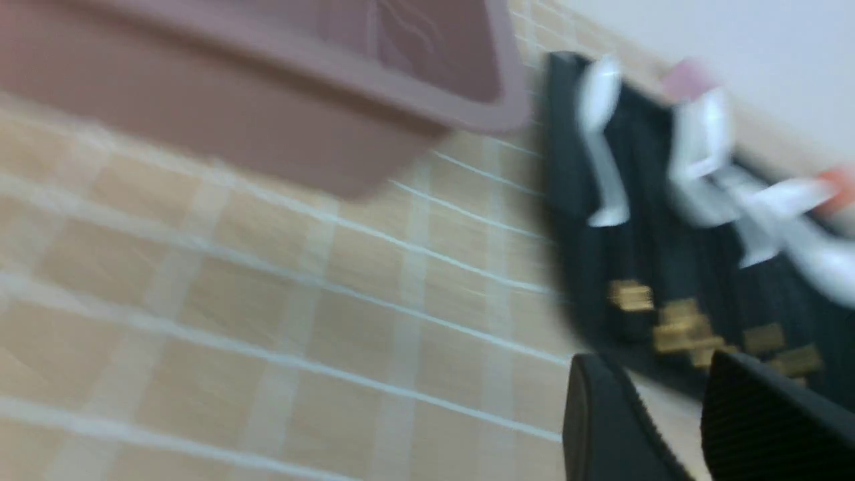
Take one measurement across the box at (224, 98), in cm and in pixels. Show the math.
Actual size ≈ 20.1 cm
Endpoints: (28, 98), (530, 98)
Apparent size = 530 - 28 = 502 px
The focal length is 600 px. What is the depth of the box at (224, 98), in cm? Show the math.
Distance from the camera = focal length * actual size / apparent size = 600 * 20.1 / 502 = 24.0 cm
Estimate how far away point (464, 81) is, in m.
0.284
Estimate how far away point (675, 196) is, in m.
0.469
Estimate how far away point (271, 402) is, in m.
0.222
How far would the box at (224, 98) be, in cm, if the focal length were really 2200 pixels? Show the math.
Distance from the camera = focal length * actual size / apparent size = 2200 * 20.1 / 502 = 88.1 cm
